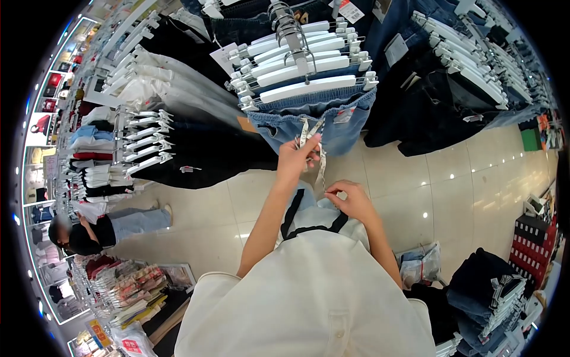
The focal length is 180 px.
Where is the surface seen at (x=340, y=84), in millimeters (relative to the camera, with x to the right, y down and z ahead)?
(95, -217, 319)

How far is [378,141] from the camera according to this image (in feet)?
3.629

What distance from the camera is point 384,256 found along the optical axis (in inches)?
14.81

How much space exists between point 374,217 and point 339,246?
0.111 metres

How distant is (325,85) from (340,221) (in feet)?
1.113

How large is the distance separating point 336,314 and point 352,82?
404 mm

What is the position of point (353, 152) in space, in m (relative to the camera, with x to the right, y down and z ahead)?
(0.501, -0.324, 1.456)

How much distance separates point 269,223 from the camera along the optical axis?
0.394 m

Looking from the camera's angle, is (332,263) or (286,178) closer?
(332,263)

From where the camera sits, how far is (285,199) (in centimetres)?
40.1

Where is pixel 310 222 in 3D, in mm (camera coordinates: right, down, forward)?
(47, 91, 513)

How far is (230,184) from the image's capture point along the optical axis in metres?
1.609

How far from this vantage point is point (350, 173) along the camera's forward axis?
1527mm

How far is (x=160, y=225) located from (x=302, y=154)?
2.219 meters

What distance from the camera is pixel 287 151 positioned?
0.393 meters

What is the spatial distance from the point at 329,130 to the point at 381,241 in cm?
37.8

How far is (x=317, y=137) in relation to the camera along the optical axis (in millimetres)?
396

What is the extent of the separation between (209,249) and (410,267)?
77.71 inches

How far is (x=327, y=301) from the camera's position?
0.219 m
